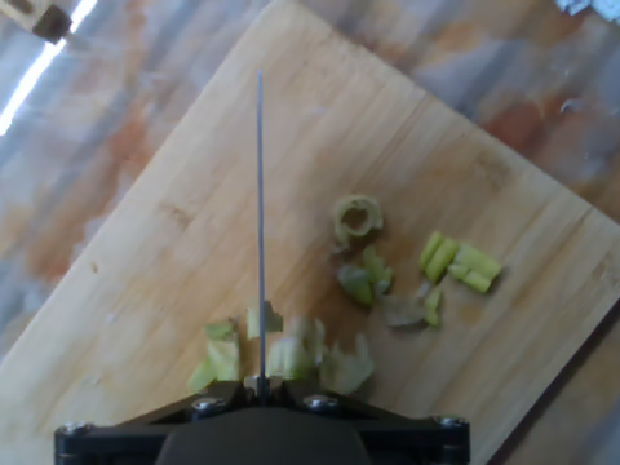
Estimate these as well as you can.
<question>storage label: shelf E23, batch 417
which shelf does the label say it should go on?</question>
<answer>shelf E23</answer>
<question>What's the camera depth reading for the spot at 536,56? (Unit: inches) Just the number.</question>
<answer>12.6</answer>
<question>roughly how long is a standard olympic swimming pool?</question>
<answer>an olympic swimming pool is 50 metres long.</answer>
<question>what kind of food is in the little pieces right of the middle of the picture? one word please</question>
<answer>vegetables</answer>
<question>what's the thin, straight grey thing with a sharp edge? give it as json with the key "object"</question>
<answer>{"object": "knife blade"}</answer>
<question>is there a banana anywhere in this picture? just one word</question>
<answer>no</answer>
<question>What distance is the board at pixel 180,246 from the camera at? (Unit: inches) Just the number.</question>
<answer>12.1</answer>
